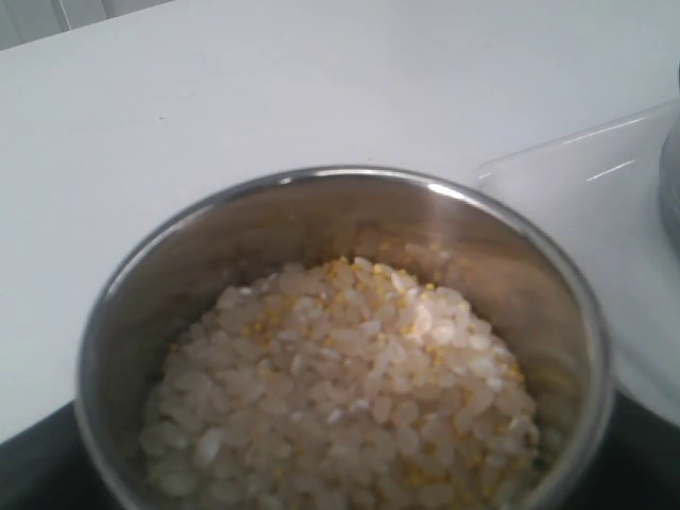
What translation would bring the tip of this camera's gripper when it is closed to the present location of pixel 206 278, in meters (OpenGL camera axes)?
(-0.028, 0.022, 0.014)

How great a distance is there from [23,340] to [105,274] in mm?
33

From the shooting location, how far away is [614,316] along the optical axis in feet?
0.532

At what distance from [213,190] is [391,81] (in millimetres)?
131

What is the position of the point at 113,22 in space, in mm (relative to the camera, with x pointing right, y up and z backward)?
(-167, 155, -392)

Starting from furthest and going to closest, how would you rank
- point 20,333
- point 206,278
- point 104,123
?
1. point 104,123
2. point 20,333
3. point 206,278

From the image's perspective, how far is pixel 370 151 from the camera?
0.800 feet

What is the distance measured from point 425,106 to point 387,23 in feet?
0.392

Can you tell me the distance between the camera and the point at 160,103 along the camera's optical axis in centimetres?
29.0

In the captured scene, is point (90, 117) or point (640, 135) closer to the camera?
point (640, 135)

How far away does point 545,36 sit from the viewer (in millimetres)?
330

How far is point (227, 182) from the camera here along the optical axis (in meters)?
0.229

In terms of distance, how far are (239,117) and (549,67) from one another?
0.176 m

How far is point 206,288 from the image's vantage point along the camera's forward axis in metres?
0.107

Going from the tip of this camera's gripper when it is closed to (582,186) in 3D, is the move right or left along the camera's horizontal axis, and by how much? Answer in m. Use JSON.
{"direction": "right", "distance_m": 0.095}

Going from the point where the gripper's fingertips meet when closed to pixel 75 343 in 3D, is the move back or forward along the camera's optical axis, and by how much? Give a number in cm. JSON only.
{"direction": "forward", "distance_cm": 4.6}

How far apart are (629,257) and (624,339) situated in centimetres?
3.7

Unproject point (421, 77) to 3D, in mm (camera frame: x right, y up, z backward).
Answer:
(47, 88, -299)

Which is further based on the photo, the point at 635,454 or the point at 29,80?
the point at 29,80

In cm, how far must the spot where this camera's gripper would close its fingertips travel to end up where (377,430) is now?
4.3

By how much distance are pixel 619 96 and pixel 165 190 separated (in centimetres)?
22.7

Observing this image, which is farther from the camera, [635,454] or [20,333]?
[20,333]

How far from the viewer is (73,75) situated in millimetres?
322

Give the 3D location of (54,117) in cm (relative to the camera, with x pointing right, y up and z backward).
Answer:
(-15.1, 6.1, -28.2)

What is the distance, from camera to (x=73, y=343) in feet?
0.542

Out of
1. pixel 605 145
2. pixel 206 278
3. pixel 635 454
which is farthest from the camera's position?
pixel 605 145

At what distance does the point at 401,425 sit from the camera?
7.9cm
